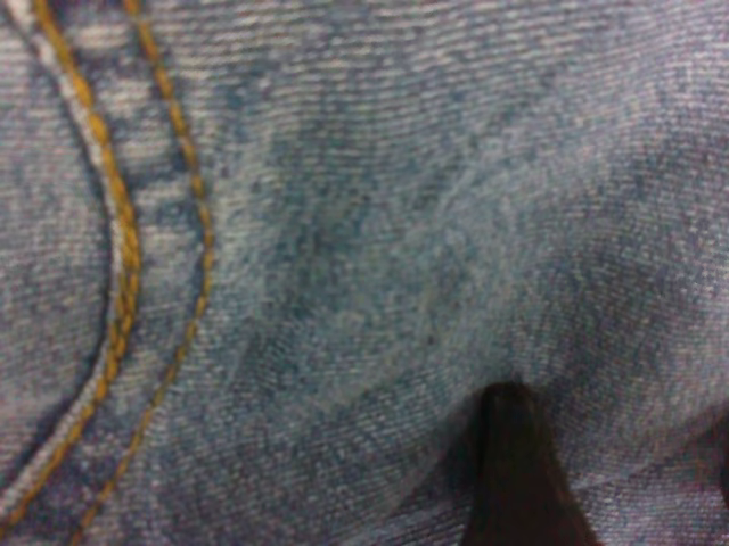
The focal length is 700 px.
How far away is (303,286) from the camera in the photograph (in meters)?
0.094

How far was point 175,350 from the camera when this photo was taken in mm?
91

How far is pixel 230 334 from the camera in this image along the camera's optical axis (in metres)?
0.093

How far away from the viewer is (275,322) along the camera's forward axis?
9.4cm

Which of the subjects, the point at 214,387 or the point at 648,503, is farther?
the point at 648,503

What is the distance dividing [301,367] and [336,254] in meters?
0.017

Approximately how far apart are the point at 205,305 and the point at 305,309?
1.3 centimetres

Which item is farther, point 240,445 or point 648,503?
point 648,503

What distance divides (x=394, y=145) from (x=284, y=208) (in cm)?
1.6

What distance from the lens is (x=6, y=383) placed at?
0.085 metres

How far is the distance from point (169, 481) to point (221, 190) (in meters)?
0.040

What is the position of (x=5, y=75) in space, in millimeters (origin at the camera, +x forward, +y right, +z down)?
(76, -39, -22)

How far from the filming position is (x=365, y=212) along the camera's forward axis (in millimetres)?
92

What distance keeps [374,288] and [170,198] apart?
0.029 m

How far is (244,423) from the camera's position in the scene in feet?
0.316

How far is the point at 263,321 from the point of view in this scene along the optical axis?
0.094m

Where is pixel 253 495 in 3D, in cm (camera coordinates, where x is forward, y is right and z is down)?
(9.8, -1.7, 3.0)

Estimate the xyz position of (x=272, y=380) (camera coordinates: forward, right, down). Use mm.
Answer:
(96, -14, 14)

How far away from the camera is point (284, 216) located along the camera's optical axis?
9.0 cm
